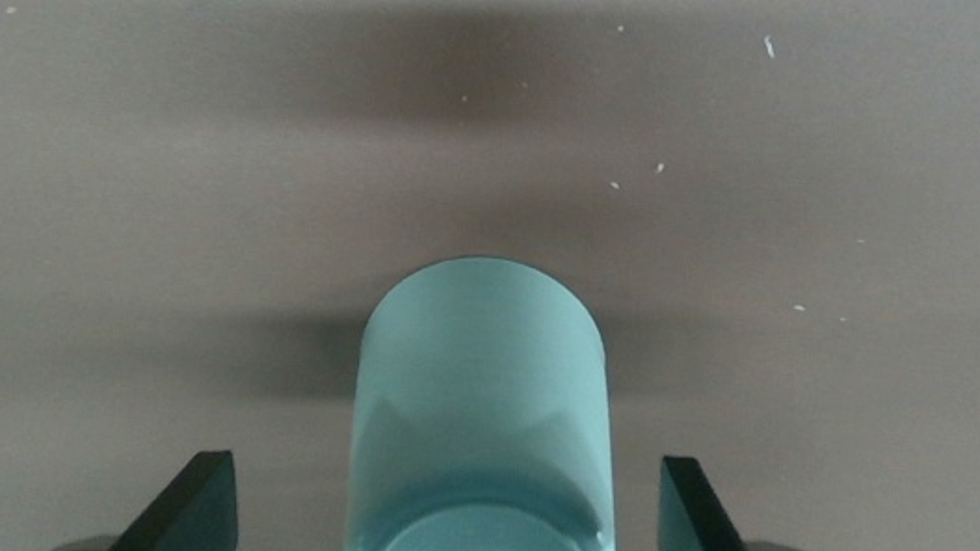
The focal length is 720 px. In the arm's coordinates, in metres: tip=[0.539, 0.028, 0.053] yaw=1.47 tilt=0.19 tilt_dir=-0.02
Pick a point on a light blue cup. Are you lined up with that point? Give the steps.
Light blue cup: at (480, 538)
Going straight down, the gripper lands at: (455, 473)
Gap right in the image ≈ 0.006 m
Gap up in the image ≈ 0.005 m (as if seen from straight overhead; perspective puts the point's pixel below the landing spot)
Image right, in the arm's axes = (cos(yaw), sin(yaw)) = (cos(1.47), sin(1.47)) = (0.101, 0.995)
Image up, in the arm's axes = (-sin(yaw), cos(yaw)) = (-0.995, 0.101)
Move = gap right · image right + gap up · image up = 0.006 · (0.101, 0.995) + 0.005 · (-0.995, 0.101) = (-0.004, 0.006) m
New position = tip + move = (0.539, 0.028) + (-0.004, 0.006) = (0.535, 0.034) m
Distance to move = √((-0.004)² + 0.006²) = 0.007 m
Lined up (within 0.02 m)? 0.007 < 0.02, so yes
